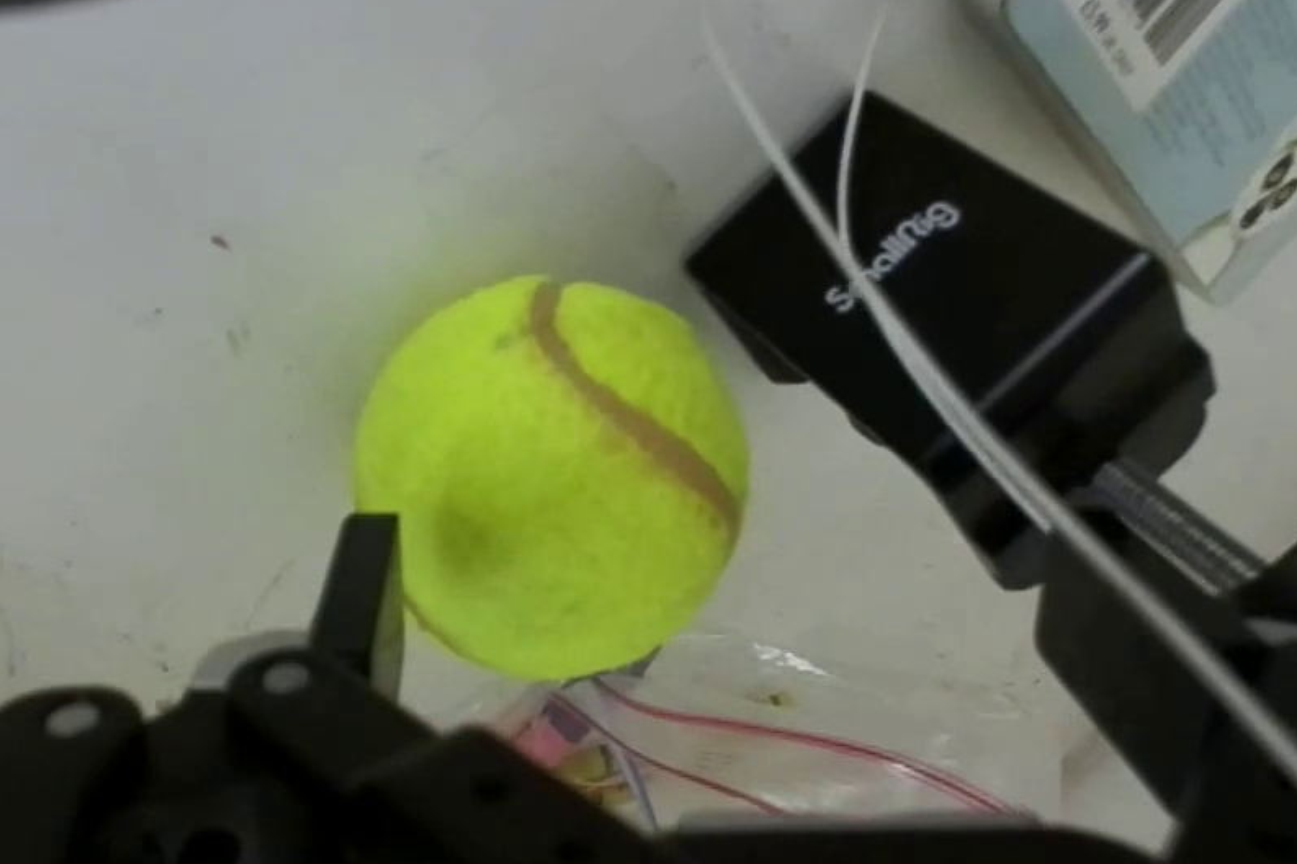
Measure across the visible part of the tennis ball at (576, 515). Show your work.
Actual size ≈ 6.0 cm
Opposite edges: (465, 297), (647, 655)
Size in the image = √((647 - 465)² + (655 - 297)²) = 402 px
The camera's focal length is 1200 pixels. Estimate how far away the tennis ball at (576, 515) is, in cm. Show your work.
Distance from the camera = focal length × actual size / size in the image = 1200 × 6.0 / 402 = 17.9 cm
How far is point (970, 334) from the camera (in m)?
0.180
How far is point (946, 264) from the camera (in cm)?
18.8
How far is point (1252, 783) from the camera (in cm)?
9.2
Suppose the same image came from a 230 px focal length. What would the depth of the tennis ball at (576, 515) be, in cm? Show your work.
Distance from the camera = focal length × actual size / size in the image = 230 × 6.0 / 402 = 3.4 cm
